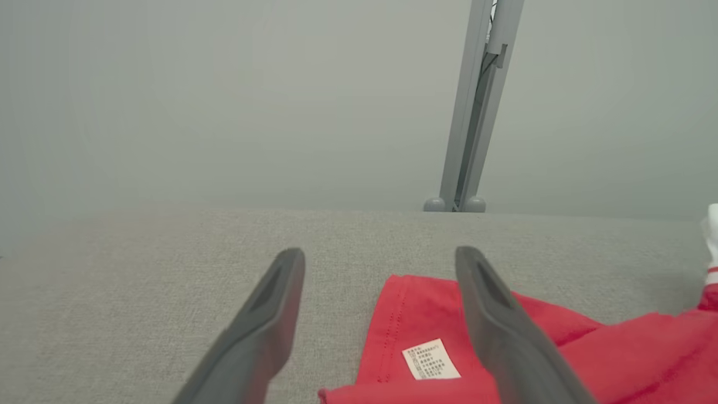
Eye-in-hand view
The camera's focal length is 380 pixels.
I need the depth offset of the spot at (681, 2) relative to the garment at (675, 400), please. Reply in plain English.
The depth gap between the garment at (675, 400) and the farther spot at (681, 2) is 349 millimetres.
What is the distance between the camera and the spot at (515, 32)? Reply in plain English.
As far as I can tell, the spot at (515, 32) is 564 millimetres from the camera.
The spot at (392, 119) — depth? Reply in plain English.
The range from the camera to the spot at (392, 119) is 624 millimetres.
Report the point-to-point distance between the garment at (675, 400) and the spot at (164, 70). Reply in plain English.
The distance separating the garment at (675, 400) and the spot at (164, 70) is roughly 694 millimetres.
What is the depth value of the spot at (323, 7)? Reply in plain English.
The estimated depth of the spot at (323, 7) from the camera is 551 millimetres.
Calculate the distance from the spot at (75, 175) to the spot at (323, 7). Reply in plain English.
Straight-line distance, the spot at (75, 175) to the spot at (323, 7): 518 millimetres.
